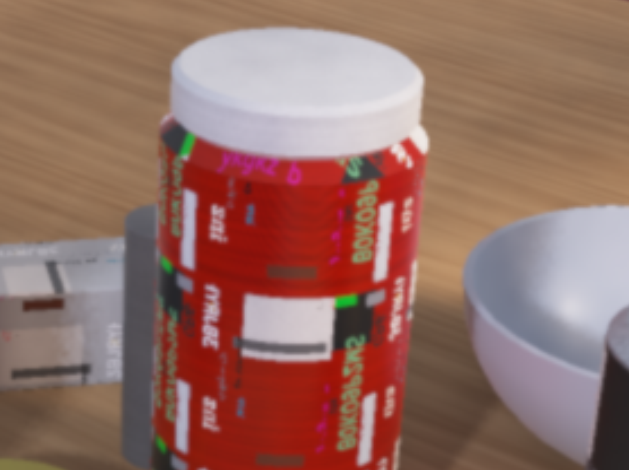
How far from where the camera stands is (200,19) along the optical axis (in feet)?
3.387

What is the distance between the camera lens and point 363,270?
491mm

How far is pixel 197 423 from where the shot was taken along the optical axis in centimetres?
51.2

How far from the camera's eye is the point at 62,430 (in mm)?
608
